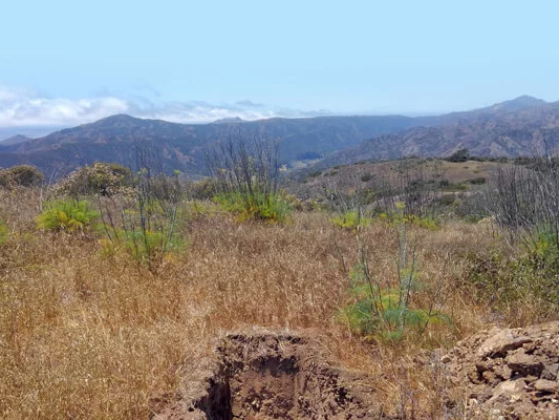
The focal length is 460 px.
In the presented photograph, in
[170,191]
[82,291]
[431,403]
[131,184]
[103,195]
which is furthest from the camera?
[103,195]

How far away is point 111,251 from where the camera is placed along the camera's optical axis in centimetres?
466

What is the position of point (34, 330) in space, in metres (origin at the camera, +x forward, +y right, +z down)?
(3.03, -1.62, 0.79)

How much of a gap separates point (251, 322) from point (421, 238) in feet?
10.1

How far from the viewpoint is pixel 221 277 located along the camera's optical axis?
4094mm

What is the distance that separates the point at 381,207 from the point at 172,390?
7.16 metres

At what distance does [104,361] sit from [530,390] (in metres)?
2.28

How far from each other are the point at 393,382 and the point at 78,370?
5.82 feet

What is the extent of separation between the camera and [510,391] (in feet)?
8.09

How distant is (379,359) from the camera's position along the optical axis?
2.97 m

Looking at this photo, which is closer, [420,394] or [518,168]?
[420,394]

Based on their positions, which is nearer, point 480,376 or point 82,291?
point 480,376

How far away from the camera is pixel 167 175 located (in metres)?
8.14

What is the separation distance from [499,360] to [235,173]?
6007 mm

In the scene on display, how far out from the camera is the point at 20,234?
16.6 feet

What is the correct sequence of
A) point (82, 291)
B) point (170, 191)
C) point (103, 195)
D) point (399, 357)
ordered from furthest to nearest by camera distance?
point (103, 195), point (170, 191), point (82, 291), point (399, 357)

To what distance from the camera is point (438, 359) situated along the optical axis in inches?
109

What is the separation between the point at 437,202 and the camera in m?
10.4

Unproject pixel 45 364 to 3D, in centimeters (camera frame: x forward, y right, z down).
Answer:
(249, -127, 84)

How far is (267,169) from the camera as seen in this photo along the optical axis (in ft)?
26.3

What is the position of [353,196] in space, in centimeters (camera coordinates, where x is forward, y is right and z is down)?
(742, 120, -21)

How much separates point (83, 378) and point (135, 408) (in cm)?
31

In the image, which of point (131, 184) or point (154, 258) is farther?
point (131, 184)
